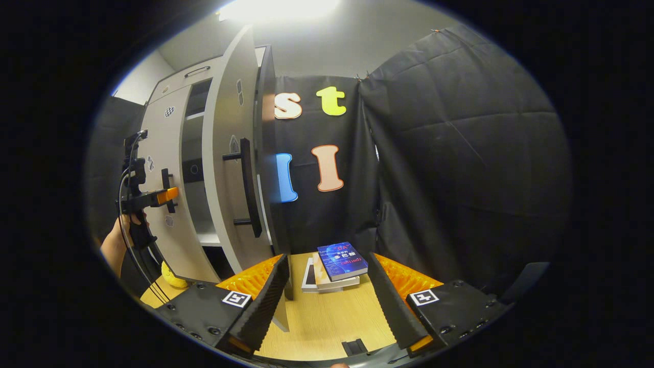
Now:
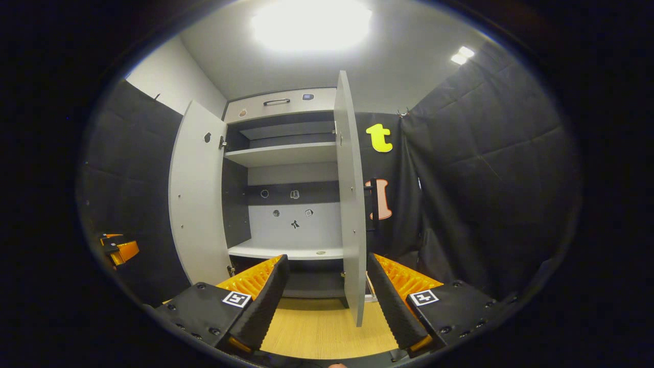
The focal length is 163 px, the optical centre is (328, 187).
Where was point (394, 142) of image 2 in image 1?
[348, 106]
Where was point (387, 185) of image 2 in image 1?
[337, 152]
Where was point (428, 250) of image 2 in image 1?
[388, 227]
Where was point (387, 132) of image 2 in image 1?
[341, 94]
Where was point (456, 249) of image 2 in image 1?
[422, 231]
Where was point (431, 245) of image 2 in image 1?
[391, 224]
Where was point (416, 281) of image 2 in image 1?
on the gripper
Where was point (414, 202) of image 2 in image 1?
[370, 173]
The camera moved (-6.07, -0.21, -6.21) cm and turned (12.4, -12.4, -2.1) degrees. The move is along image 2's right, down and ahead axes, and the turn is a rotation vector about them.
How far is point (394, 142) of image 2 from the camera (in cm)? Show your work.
In image 1: (348, 106)
Lens distortion: too large to triangulate
Estimated depth: about 45.5 cm
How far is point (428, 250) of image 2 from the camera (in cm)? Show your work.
In image 1: (388, 227)
Lens distortion: too large to triangulate
Estimated depth: about 34.3 cm
